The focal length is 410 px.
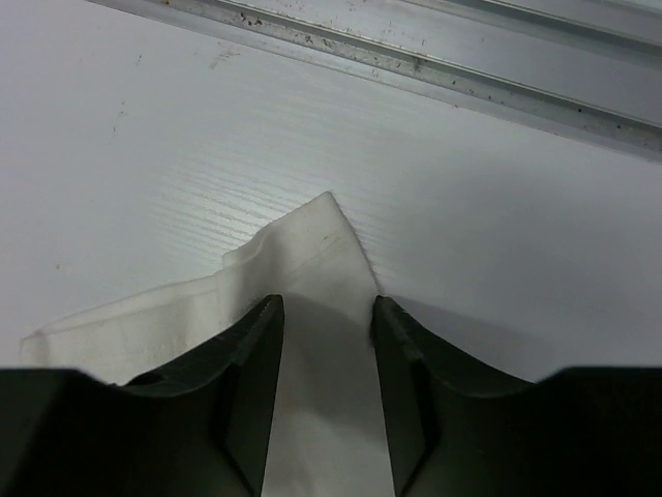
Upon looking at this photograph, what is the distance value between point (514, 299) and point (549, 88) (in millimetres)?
85

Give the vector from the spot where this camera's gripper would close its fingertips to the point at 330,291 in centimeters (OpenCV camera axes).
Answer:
(0.1, -0.4, 0.1)

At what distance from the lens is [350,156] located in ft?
0.505

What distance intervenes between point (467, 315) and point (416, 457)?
84mm

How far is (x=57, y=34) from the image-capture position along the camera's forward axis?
0.571 feet

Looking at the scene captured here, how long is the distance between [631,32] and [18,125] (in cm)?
25.3

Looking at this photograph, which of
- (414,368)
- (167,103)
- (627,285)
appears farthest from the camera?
(167,103)

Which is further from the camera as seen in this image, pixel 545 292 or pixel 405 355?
pixel 545 292

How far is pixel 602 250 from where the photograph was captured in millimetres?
141

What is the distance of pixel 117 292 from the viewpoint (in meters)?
0.167

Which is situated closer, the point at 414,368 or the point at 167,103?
the point at 414,368

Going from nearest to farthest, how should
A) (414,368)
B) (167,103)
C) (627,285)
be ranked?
(414,368), (627,285), (167,103)

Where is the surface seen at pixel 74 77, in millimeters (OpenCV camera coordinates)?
(-108, -73, 172)

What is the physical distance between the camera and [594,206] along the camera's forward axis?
5.56 inches

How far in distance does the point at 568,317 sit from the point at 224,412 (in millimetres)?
125

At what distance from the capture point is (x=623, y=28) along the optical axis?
153mm

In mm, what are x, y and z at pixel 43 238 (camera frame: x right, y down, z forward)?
(-121, -4, 173)

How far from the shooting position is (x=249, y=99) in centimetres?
16.1

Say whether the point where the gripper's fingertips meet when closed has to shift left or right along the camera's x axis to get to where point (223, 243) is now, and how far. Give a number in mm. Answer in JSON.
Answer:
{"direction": "left", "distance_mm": 41}

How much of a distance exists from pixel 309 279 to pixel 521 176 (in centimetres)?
8.5

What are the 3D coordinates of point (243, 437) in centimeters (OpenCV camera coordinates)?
(-1.7, 3.9, 8.3)

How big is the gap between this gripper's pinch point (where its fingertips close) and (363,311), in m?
0.013

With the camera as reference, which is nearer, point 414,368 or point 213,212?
point 414,368

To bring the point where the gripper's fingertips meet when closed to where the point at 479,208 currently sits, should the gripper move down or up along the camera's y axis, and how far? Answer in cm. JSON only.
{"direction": "up", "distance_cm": 3.5}

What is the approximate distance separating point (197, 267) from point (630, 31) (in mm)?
190

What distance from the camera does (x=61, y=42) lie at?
17.4cm

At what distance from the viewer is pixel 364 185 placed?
153 mm
